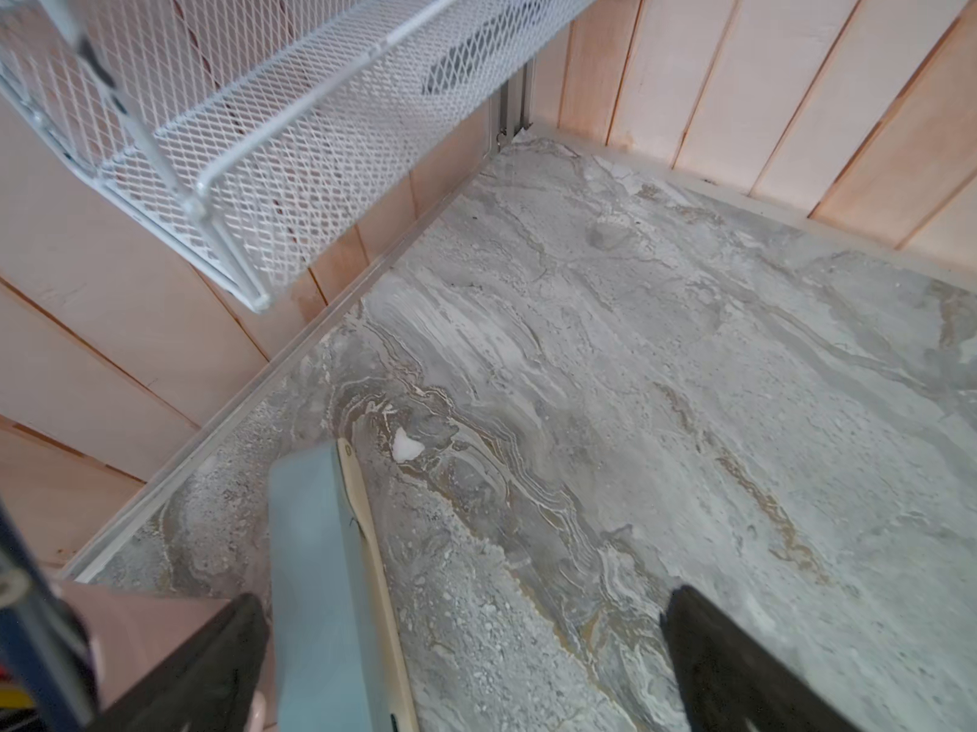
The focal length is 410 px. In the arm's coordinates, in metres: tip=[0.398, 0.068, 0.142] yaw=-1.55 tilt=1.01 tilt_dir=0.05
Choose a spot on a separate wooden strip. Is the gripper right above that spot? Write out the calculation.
Separate wooden strip: at (890, 36)
Where the gripper would land: (479, 623)
Offset right in the image ≈ 0.253 m
Offset up in the image ≈ 0.283 m
Image right, in the arm's axes = (cos(yaw), sin(yaw)) = (cos(-1.55), sin(-1.55)) = (0.021, -1.000)
Image up, in the arm's axes = (-sin(yaw), cos(yaw)) = (1.000, 0.021)
Move = offset right * image right + offset up * image up = 0.253 * (0.021, -1.000) + 0.283 * (1.000, 0.021) = (0.288, -0.247) m
Goal = tip + move = (0.398, 0.068) + (0.288, -0.247) = (0.686, -0.179) m
Distance to move = sqrt(0.288^2 + (-0.247)^2) = 0.379 m
Lined up (within 0.02 m)? 0.379 >= 0.02, so no
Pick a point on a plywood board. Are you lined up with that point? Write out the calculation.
Plywood board: at (780, 36)
Where the gripper would land: (479, 623)
Offset right in the image ≈ 0.207 m
Offset up in the image ≈ 0.314 m
Image right, in the arm's axes = (cos(yaw), sin(yaw)) = (cos(-1.55), sin(-1.55)) = (0.021, -1.000)
Image up, in the arm's axes = (-sin(yaw), cos(yaw)) = (1.000, 0.021)
Move = offset right * image right + offset up * image up = 0.207 * (0.021, -1.000) + 0.314 * (1.000, 0.021) = (0.318, -0.200) m
Goal = tip + move = (0.398, 0.068) + (0.318, -0.200) = (0.716, -0.132) m
Distance to move = sqrt(0.318^2 + (-0.200)^2) = 0.376 m
Lined up (within 0.02 m)? 0.376 >= 0.02, so no
